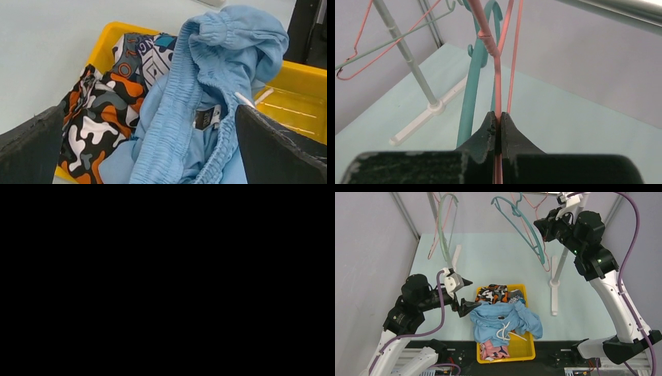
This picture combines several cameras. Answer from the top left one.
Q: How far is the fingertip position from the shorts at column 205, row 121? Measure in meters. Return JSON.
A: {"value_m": 0.230}
